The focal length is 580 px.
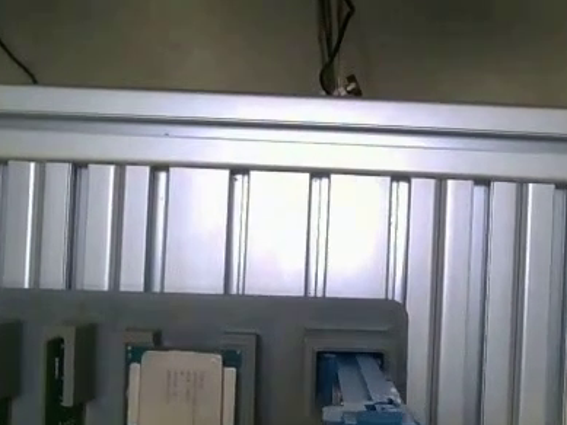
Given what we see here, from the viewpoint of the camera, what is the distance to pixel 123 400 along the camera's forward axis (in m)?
0.261

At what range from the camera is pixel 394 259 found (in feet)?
0.904

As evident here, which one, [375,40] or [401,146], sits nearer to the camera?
[401,146]

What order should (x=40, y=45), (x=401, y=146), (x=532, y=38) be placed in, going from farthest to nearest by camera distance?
1. (x=40, y=45)
2. (x=532, y=38)
3. (x=401, y=146)

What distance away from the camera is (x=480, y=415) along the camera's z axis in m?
0.263

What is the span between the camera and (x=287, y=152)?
0.934 ft

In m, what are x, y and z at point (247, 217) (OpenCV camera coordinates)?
(-0.017, 0.003, 0.284)

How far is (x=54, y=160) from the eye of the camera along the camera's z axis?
0.294 metres

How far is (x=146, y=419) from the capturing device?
0.255 m

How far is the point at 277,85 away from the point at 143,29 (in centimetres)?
29.0

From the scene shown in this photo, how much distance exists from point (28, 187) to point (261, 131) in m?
0.118

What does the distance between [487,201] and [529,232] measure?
2.5 centimetres

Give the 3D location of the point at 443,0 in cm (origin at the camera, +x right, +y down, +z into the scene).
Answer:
(32.1, -42.2, 115.5)

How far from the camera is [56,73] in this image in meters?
1.202

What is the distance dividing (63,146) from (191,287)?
94 millimetres

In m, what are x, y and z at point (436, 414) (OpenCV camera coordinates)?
(0.074, 0.097, 0.265)

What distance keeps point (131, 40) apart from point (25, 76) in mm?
223

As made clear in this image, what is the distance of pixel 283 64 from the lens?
117.2 centimetres

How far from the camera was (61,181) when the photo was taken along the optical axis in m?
0.293

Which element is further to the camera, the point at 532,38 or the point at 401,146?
the point at 532,38

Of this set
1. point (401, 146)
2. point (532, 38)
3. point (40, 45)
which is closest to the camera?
point (401, 146)

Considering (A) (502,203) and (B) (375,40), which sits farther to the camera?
(B) (375,40)

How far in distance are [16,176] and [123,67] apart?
0.956 meters
